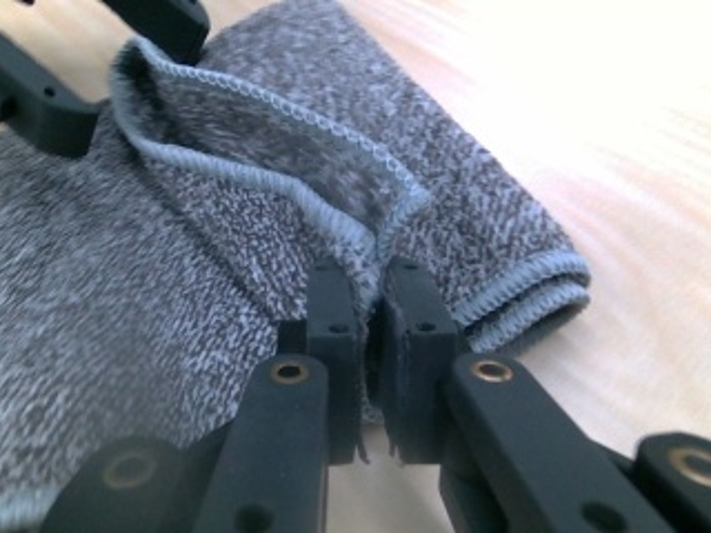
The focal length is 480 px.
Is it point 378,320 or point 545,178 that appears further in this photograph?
point 545,178

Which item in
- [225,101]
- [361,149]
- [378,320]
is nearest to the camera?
[378,320]

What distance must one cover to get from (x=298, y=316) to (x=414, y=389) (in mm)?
34

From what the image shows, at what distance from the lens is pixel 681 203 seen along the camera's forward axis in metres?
0.139

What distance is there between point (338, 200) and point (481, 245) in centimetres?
3.9

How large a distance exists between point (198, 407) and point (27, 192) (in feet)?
0.362

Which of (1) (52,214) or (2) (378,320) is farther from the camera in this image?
(1) (52,214)

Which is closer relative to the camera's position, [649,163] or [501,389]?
[501,389]

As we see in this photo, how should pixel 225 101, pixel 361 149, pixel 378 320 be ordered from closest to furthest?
pixel 378 320 → pixel 361 149 → pixel 225 101

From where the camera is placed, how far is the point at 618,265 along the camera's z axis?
129 millimetres

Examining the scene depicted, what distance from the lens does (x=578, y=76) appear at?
173 mm

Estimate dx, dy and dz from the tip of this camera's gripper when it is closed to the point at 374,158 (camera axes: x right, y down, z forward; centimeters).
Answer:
(0.4, -3.5, 0.7)

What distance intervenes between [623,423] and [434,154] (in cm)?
7.4

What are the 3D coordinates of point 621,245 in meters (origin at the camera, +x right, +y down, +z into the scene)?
(0.070, -0.006, 0.133)

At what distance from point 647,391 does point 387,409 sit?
6.4cm

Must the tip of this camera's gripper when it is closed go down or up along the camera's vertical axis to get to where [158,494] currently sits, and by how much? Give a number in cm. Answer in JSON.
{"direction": "down", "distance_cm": 1.7}

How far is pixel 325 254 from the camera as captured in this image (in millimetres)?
108

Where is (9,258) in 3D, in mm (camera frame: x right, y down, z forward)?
(-99, -2, 130)

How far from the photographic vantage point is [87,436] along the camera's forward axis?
0.294 ft

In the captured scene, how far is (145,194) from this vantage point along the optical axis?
0.477 feet

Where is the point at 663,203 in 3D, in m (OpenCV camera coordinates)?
(0.085, -0.018, 0.139)

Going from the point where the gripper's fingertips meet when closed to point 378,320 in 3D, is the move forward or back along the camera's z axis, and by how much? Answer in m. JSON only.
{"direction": "back", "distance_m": 0.022}

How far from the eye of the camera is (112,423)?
9.1 centimetres

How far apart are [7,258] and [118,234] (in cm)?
3.3

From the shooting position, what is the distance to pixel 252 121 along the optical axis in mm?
147

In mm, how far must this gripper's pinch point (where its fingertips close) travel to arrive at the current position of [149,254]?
58

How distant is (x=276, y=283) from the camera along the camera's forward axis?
0.348ft
